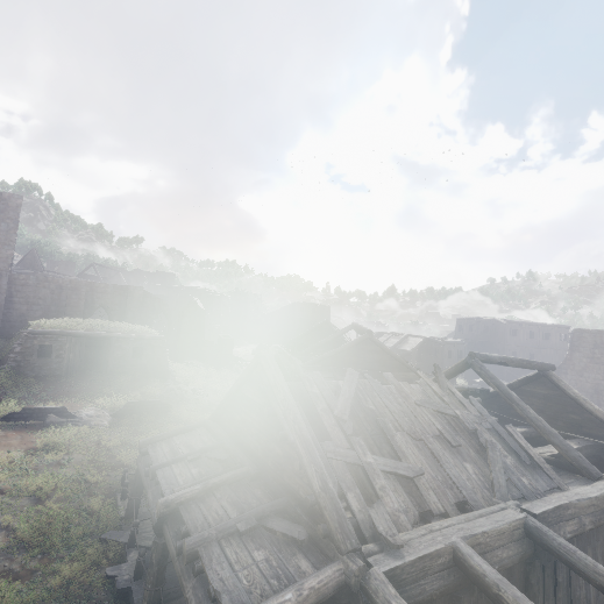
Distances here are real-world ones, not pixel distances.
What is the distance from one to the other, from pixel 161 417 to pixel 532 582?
18.1 m

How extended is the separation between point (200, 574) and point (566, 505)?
8.90 meters

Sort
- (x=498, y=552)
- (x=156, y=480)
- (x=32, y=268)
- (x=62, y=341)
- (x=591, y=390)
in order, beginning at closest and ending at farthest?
(x=498, y=552), (x=156, y=480), (x=62, y=341), (x=591, y=390), (x=32, y=268)

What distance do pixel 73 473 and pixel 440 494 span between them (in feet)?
46.1

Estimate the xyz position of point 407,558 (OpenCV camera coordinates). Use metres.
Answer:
(1.93, 4.70, 7.09)

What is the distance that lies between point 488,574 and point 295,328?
227 ft

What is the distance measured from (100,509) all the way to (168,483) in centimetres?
542

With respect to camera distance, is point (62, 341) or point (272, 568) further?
point (62, 341)

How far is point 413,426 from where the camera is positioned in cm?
1080

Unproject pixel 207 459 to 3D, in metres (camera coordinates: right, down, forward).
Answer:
(-2.89, 4.78, 11.44)

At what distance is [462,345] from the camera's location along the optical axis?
44815 millimetres

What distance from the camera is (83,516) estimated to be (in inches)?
503

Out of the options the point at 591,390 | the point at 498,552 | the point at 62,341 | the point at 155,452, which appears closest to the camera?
the point at 498,552

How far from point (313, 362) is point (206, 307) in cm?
4288

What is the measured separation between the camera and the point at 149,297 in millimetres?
34481

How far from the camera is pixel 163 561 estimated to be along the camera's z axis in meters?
9.08

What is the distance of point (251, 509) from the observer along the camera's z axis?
8609 mm

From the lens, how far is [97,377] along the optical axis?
78.7 ft

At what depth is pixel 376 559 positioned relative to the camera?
6.99 metres

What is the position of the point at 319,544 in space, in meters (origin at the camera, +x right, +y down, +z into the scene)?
(0.32, 4.71, 7.46)

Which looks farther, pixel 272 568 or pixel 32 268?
pixel 32 268

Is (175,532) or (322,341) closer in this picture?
(175,532)

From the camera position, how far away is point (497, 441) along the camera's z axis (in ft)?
37.9
